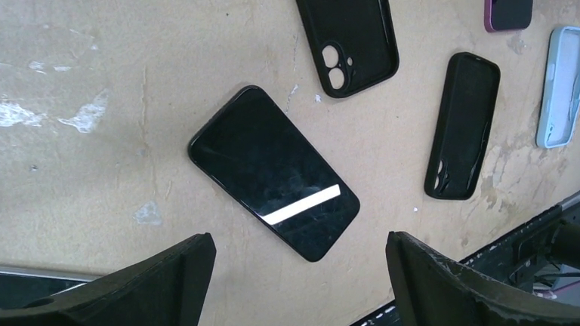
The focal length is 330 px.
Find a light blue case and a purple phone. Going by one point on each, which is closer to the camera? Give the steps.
Light blue case: at (570, 37), depth: about 41.6 cm
Purple phone: at (505, 14), depth: about 34.3 cm
Depths: 34.3 < 41.6
Closer: purple phone
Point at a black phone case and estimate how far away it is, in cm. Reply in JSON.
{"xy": [347, 24], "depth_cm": 25.7}
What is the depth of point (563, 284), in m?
0.534
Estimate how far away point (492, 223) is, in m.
0.426
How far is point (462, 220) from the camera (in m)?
0.392
